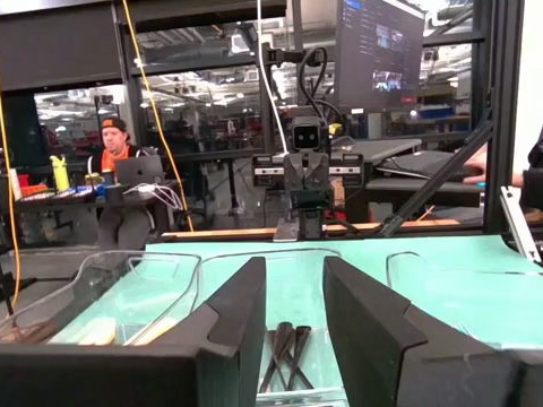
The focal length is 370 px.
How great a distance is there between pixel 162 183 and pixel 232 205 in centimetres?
134.5

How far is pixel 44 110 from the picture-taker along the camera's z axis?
352.0 centimetres

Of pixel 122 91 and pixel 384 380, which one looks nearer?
pixel 384 380

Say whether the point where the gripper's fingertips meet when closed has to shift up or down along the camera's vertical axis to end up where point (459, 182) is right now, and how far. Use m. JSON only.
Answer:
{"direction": "up", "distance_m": 0.076}

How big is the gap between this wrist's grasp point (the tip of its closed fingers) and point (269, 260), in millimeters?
605

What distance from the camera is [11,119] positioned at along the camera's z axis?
3.533 m

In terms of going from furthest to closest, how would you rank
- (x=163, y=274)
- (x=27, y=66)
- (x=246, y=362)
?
(x=27, y=66)
(x=163, y=274)
(x=246, y=362)

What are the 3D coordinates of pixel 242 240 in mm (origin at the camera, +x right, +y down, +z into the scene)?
(-66, 83, 827)

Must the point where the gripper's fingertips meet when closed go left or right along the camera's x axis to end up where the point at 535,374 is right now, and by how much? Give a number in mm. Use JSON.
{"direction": "right", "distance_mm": 19}

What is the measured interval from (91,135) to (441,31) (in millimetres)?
3460

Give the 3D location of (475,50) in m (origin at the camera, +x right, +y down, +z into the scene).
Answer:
(1.849, -1.391, 3.371)

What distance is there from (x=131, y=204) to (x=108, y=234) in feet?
2.445

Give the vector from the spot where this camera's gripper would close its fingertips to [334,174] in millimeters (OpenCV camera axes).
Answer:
(97, -68, 503)

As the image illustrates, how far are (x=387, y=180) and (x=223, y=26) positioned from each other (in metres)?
2.888

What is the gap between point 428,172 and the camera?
108.3 centimetres

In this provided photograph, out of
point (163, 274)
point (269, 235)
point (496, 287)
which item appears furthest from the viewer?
point (269, 235)

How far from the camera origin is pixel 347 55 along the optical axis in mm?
1031

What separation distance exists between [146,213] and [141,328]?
202.4 centimetres

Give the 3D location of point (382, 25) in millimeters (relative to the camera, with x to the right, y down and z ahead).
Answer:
(343, -551, 1144)

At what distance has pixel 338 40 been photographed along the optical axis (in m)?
1.000

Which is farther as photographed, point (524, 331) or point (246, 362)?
point (524, 331)

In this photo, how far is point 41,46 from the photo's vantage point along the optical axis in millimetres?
3312

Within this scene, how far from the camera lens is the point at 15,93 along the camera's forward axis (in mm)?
3473

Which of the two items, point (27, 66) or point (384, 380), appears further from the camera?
point (27, 66)

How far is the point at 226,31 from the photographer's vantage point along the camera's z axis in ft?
11.173

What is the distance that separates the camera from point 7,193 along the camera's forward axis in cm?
206.2

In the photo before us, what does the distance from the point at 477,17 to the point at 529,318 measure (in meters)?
3.693
